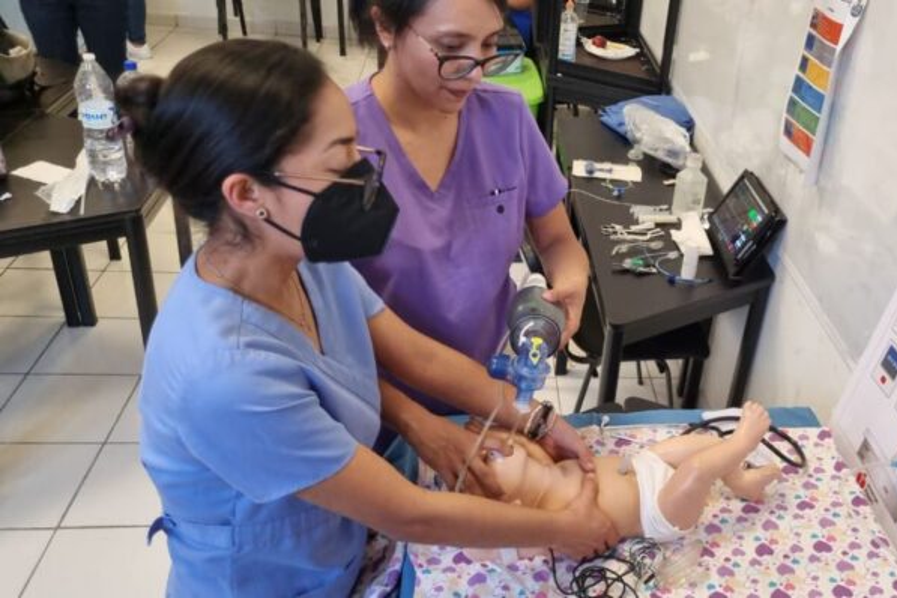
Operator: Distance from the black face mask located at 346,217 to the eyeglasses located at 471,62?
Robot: 0.30 metres
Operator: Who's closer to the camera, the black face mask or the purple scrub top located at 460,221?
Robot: The black face mask
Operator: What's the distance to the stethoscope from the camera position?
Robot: 1.34 metres
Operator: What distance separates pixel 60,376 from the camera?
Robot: 2.18 metres
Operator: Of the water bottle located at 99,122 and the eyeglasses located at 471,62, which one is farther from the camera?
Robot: The water bottle
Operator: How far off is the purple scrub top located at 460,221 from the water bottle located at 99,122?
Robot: 0.92 metres
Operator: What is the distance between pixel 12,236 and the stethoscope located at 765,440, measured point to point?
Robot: 1.28 metres
